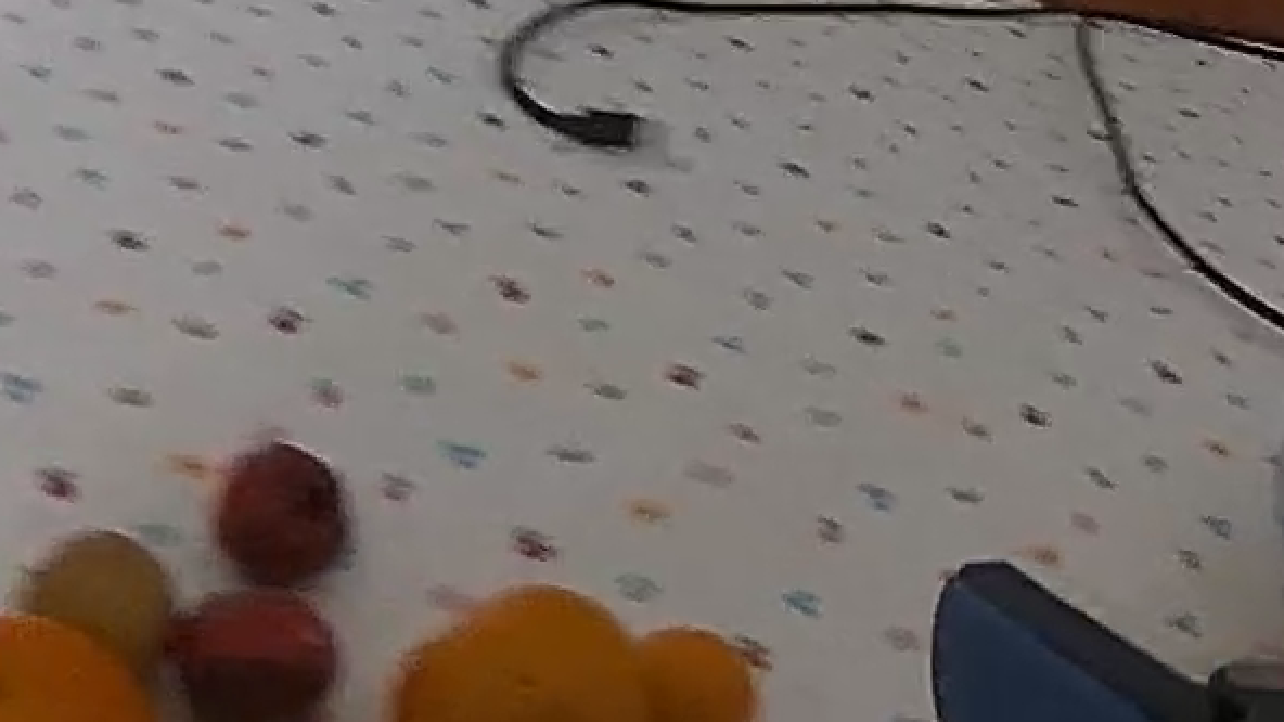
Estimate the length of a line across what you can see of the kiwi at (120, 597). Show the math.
Real span ~ 2.2 cm
Edge pixels: (46, 559), (170, 623)
Span in the image = sqrt((170 - 46)**2 + (623 - 559)**2) = 140 px
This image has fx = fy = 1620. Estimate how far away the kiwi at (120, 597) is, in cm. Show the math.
Distance from the camera = focal length * real span / span in the image = 1620 * 2.2 / 140 = 25.5 cm
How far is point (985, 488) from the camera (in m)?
0.334
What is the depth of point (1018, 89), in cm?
54.2
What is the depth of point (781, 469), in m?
0.327
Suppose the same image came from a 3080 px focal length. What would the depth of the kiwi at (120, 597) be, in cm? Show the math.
Distance from the camera = focal length * real span / span in the image = 3080 * 2.2 / 140 = 48.4 cm
